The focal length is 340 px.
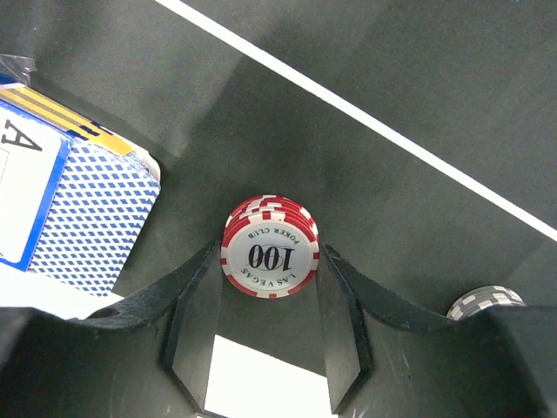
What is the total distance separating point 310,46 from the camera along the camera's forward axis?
0.410 feet

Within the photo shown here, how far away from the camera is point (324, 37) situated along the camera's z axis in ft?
0.41

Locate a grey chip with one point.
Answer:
[483, 303]

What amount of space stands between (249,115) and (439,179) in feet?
0.28

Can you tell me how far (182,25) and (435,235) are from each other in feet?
0.45

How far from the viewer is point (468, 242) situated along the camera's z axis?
16.0 centimetres

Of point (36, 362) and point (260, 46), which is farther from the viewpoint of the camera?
point (260, 46)

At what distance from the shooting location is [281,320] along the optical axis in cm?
17.8

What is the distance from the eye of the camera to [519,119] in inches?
5.40

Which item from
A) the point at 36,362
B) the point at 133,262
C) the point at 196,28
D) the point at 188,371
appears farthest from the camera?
the point at 133,262

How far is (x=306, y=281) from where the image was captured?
14.2 centimetres

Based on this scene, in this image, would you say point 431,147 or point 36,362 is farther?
point 431,147

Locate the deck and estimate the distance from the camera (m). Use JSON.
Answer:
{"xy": [78, 209], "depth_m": 0.128}

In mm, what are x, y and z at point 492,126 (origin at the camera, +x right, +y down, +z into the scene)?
(88, -33, 138)

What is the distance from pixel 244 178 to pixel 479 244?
0.11 metres

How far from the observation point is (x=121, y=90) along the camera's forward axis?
13.0 cm

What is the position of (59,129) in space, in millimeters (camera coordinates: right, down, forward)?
(-74, -27, 116)

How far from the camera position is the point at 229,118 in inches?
5.32
